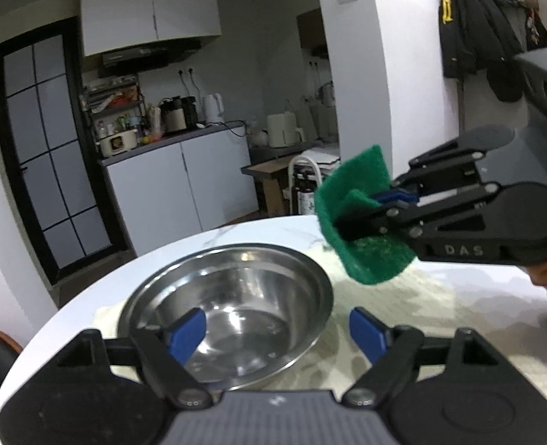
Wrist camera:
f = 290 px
Quick one: depth of the spot at (205, 11) (meters)? Tell me briefly. Answer: In camera coordinates, the spot at (205, 11) has a depth of 1.52 metres.
Estimate the camera's range to the spot at (175, 170). Give it in meters. Tell me briefly. Answer: The estimated depth of the spot at (175, 170) from the camera is 1.65 metres.
At what distance from the camera does the spot at (113, 99) appear (meters)? Tell me briefly. Answer: Seen from the camera, the spot at (113, 99) lies at a depth of 1.60 metres.
